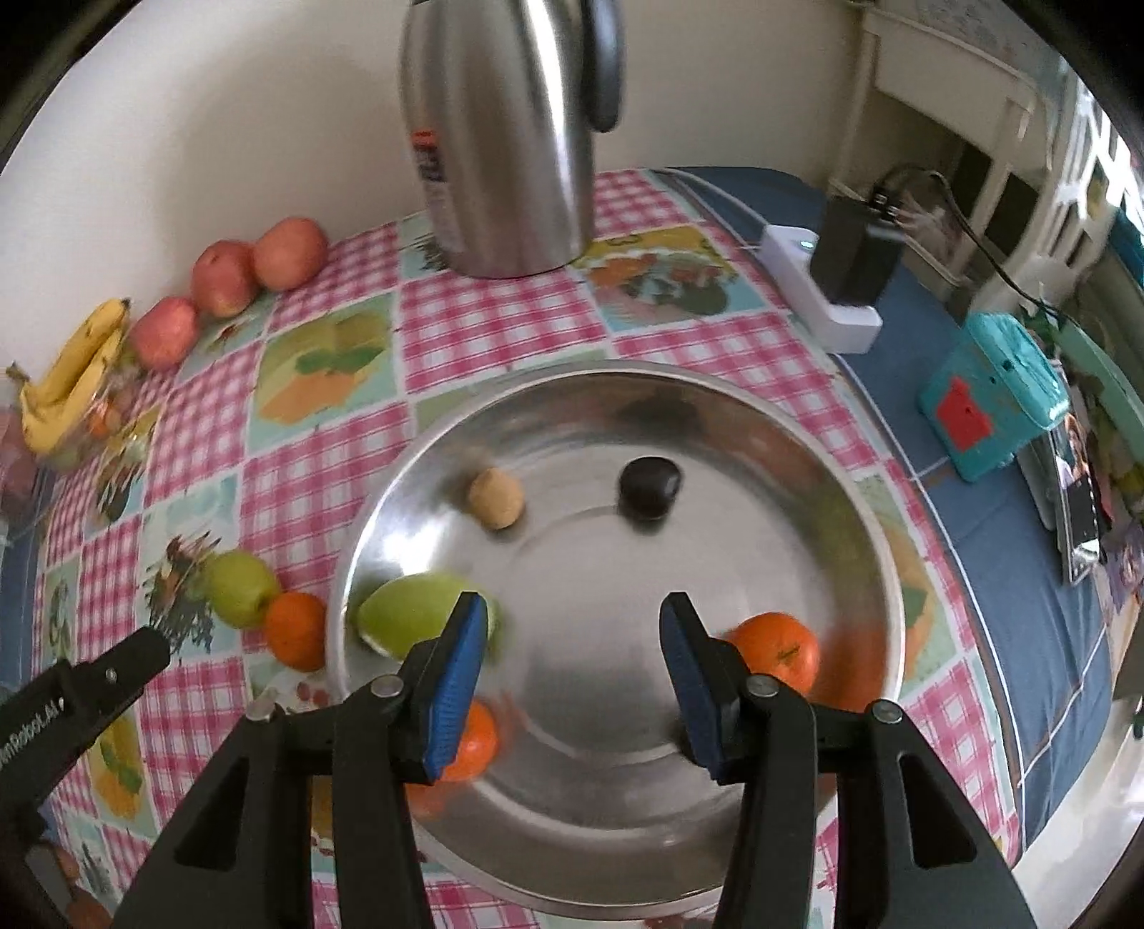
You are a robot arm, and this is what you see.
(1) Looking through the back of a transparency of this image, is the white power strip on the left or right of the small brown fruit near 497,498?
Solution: Left.
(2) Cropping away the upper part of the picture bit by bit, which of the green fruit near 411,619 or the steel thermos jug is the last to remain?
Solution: The green fruit.
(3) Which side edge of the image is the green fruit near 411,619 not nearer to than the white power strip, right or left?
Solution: Right.
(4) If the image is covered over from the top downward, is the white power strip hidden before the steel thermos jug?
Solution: No.
